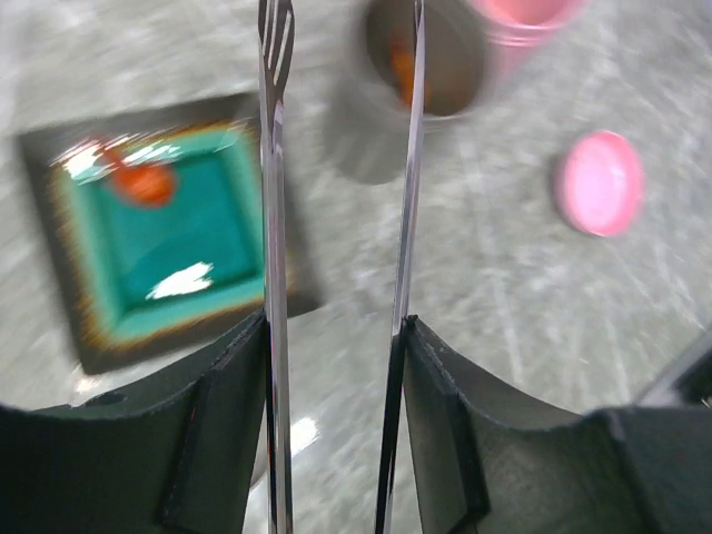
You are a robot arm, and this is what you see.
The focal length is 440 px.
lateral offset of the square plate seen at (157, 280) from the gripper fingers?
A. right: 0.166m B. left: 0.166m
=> B
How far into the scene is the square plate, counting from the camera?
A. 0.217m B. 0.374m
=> B
